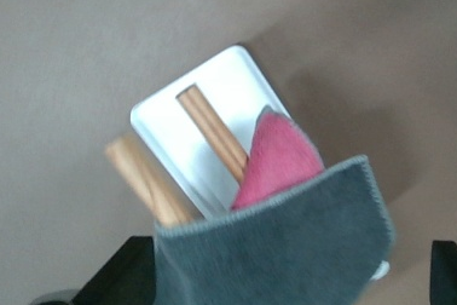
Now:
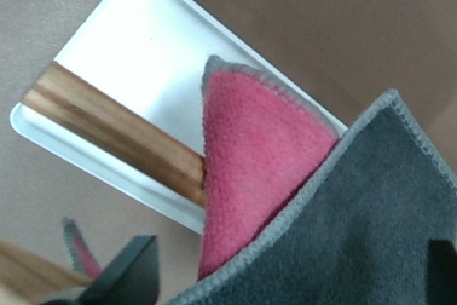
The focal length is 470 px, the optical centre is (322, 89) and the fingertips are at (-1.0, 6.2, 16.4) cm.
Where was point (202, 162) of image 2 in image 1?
[248, 158]
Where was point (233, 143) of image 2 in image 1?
[267, 149]
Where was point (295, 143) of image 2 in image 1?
[298, 162]
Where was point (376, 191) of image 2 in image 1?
[338, 212]
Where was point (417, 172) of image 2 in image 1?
[367, 210]
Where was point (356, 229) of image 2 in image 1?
[319, 227]
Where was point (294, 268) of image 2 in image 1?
[279, 225]
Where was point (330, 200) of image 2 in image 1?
[309, 202]
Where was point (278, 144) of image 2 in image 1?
[289, 159]
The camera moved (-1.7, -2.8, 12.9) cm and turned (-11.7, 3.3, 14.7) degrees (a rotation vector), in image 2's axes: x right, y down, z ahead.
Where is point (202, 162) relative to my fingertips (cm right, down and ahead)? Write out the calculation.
Same point in image 1: (248, 158)
Lens distortion: small
Corrected for the turn = (248, 158) rotated by (11.7, -3.3, -14.7) degrees = (229, 83)
Disparity in y = 83 - 162 = -79 px
Pixels from centre = 83 - 89 = -6 px
Depth = (focal length × move down - pixels from centre × move ahead) / disparity = (470 × (-2.8) - (-6) × 12.9) / (-79) = (-1316 - (-77.4)) / (-79) = -1238.6 / (-79) = 15.7 cm
Right of the camera = (x - centre x) × depth / focal length = (202 - 322) × 15.7 / 470 = -4.0 cm
Down from the camera = (y - centre y) × depth / focal length = (162 - 89) × 15.7 / 470 = 2.4 cm
Offset = (right, down, depth) - fingertips = (-4.0, 2.4, 15.7) - (-1.0, 6.2, 16.4) = (-3.0, -3.8, -0.7) cm
If I closed now, would that point be between the fingertips? no
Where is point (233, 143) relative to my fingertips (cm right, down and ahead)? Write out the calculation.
Same point in image 1: (267, 149)
Lens distortion: small
Corrected for the turn = (267, 149) rotated by (11.7, -3.3, -14.7) degrees = (245, 69)
Disparity in y = 69 - 143 = -74 px
Pixels from centre = 69 - 89 = -20 px
Depth = (focal length × move down - pixels from centre × move ahead) / disparity = (470 × (-2.8) - (-20) × 12.9) / (-74) = (-1316 - (-258)) / (-74) = -1058 / (-74) = 14.3 cm
Right of the camera = (x - centre x) × depth / focal length = (233 - 322) × 14.3 / 470 = -2.7 cm
Down from the camera = (y - centre y) × depth / focal length = (143 - 89) × 14.3 / 470 = 1.6 cm
Offset = (right, down, depth) - fingertips = (-2.7, 1.6, 14.3) - (-1.0, 6.2, 16.4) = (-1.7, -4.6, -2.1) cm
If I closed now, would that point be between the fingertips? no
